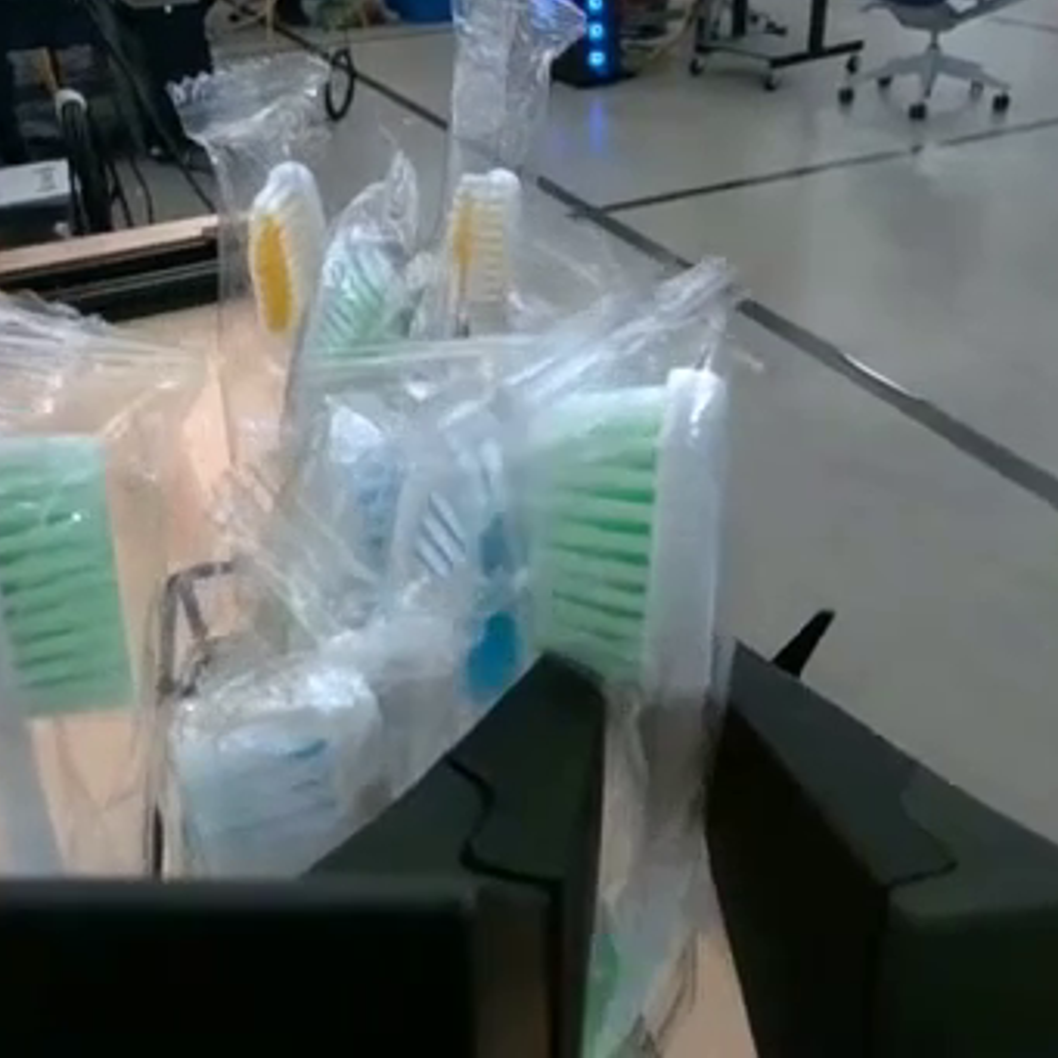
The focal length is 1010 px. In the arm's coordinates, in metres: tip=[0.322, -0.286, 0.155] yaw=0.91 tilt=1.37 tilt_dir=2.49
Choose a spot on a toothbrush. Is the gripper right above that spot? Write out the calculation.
Toothbrush: at (286, 215)
Spot straight below the gripper: below the image
Offset right in the image: about -0.057 m
Offset up in the image: about 0.093 m
Image right, in the arm's axes = (cos(yaw), sin(yaw)) = (cos(0.91), sin(0.91)) = (0.614, 0.790)
Image up, in the arm's axes = (-sin(yaw), cos(yaw)) = (-0.790, 0.614)
Move = offset right * image right + offset up * image up = -0.057 * (0.614, 0.790) + 0.093 * (-0.790, 0.614) = (-0.108, 0.012) m
New position = tip + move = (0.322, -0.286) + (-0.108, 0.012) = (0.214, -0.274) m
Distance to move = sqrt((-0.108)^2 + 0.012^2) = 0.109 m
Lined up (within 0.02 m)? 0.109 >= 0.02, so no
